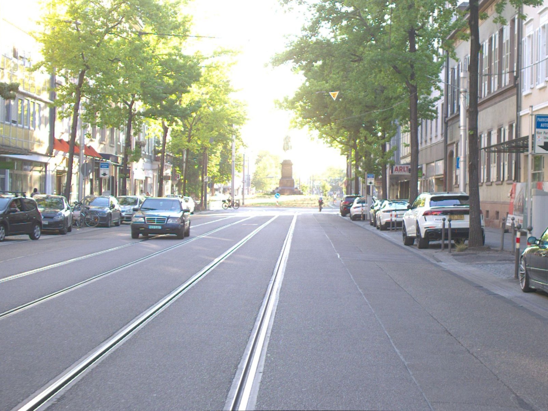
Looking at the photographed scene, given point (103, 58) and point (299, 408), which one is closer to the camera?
point (299, 408)

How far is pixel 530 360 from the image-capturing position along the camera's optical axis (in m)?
11.1

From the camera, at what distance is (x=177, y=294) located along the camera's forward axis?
17231 millimetres

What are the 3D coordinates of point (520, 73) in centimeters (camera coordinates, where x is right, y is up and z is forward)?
(1069, 570, 5064)

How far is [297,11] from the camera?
50126 millimetres

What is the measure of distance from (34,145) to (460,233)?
108ft

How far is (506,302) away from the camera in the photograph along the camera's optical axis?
17.1 metres

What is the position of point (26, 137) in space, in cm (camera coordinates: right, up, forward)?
(-1212, 329, 5766)

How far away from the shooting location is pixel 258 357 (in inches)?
429

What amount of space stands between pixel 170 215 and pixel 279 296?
22.1 meters

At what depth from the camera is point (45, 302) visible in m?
15.8

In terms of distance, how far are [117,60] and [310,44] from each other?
8853mm

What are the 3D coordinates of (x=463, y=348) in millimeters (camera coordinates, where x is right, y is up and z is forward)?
(1904, -1429, 11789)

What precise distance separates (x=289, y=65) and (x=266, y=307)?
35393 mm

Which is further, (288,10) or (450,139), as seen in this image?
(450,139)

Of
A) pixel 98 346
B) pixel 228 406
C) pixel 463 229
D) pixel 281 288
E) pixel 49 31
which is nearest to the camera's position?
pixel 228 406

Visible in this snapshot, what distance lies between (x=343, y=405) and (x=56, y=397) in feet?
6.91

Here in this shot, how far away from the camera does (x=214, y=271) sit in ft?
72.9

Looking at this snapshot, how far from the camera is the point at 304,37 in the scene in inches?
2052

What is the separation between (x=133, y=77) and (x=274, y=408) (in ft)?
157

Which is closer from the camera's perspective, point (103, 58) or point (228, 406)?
point (228, 406)

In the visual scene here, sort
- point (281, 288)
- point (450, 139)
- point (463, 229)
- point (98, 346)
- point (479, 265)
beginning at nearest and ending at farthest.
point (98, 346), point (281, 288), point (479, 265), point (463, 229), point (450, 139)

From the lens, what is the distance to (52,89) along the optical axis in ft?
208
